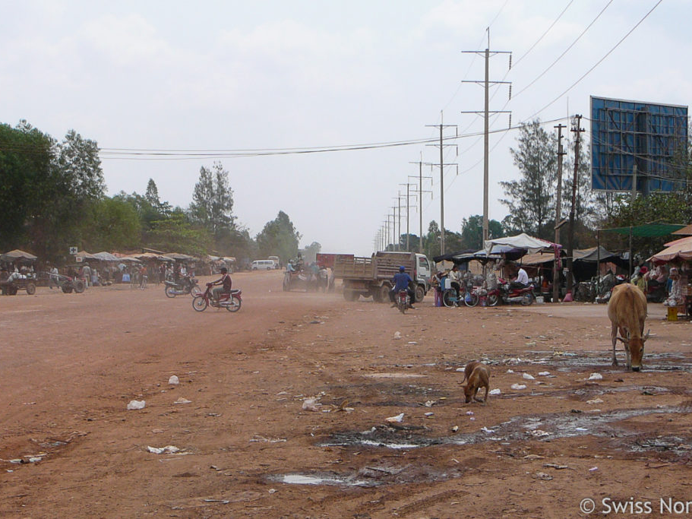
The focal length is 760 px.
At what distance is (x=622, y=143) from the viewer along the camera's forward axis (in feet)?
112

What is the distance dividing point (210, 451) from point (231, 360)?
628 centimetres

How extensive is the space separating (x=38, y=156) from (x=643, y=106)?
143 ft

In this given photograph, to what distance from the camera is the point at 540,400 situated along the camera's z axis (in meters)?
8.32

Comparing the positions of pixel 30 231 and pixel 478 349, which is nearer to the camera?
pixel 478 349

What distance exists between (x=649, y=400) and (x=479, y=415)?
204cm

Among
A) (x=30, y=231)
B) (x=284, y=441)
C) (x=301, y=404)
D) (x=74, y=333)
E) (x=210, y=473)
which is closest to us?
(x=210, y=473)

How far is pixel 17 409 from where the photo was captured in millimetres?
8124

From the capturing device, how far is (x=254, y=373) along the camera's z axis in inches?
425

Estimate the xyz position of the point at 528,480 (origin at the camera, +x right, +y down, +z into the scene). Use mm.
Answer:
(1228, 1490, 5120)

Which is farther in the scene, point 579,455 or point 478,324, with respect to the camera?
point 478,324

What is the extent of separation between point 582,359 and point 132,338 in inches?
353

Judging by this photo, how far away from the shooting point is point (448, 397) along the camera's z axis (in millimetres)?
8575

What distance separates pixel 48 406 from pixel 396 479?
472 cm

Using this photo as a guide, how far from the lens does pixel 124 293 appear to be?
132 ft

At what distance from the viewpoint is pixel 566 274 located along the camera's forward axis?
35.4 meters

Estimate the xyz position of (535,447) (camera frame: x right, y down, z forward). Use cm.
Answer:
(151, 150, 605)

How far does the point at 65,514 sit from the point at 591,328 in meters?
15.5

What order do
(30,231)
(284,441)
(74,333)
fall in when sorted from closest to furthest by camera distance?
1. (284,441)
2. (74,333)
3. (30,231)

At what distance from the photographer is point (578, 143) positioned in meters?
33.1

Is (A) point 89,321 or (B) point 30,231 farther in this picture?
(B) point 30,231

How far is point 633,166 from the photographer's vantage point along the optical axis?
1374 inches

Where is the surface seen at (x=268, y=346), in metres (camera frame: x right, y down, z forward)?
(-1.47, 1.66, 14.55)
